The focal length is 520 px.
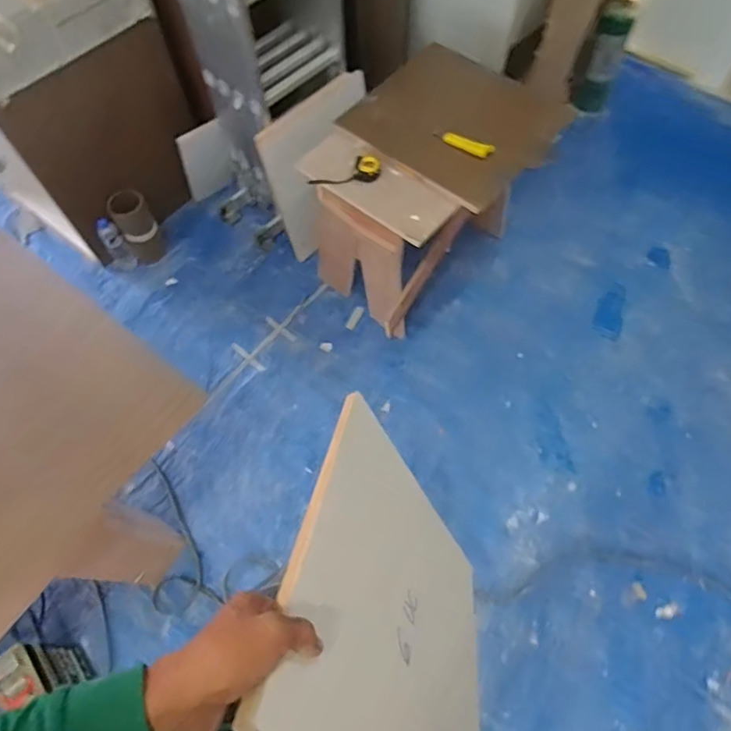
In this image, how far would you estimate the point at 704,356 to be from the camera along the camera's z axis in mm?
1678

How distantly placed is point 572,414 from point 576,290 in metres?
0.477

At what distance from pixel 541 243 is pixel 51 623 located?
1.910m

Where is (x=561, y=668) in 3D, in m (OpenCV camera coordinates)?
(0.503, 0.779, 1.337)

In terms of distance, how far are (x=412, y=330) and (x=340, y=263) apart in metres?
0.338

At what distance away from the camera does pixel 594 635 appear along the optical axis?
1371mm

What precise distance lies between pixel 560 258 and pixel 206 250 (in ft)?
4.343

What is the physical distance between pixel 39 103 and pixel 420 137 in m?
1.107

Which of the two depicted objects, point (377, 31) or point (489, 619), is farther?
point (377, 31)

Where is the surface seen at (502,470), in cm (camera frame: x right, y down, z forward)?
(40.8, 31.4, 155.7)

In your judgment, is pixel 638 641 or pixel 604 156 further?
pixel 604 156

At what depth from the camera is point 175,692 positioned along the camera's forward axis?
1.174 feet

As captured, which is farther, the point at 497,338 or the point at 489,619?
the point at 497,338

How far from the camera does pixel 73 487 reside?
0.958m

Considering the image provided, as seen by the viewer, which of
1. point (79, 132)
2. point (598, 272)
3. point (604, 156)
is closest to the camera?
point (79, 132)

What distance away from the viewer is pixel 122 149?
1818 mm

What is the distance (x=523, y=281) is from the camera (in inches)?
72.95

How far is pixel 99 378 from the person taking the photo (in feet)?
3.368

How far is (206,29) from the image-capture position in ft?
4.578

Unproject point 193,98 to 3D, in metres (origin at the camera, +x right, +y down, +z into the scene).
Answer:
(-0.600, -0.932, 1.829)

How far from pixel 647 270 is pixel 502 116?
30.66 inches

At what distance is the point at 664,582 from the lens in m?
1.400

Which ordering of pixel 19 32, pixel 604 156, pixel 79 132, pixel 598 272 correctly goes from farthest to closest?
pixel 604 156 → pixel 598 272 → pixel 79 132 → pixel 19 32
